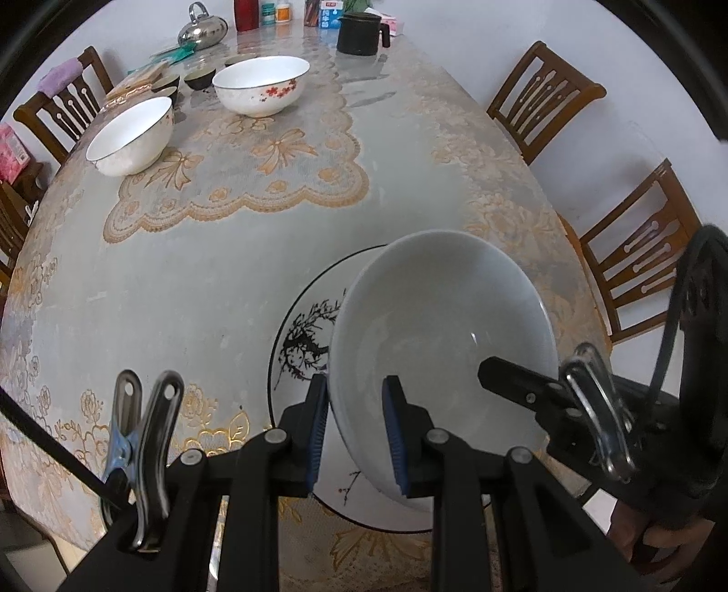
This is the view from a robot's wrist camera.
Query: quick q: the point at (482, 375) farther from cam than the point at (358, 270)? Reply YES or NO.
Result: NO.
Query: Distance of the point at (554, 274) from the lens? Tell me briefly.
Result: Depth: 251 mm.
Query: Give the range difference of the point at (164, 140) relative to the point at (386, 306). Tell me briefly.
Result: The point at (164, 140) is farther by 81 mm.
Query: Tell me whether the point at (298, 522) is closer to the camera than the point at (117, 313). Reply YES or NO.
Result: YES.
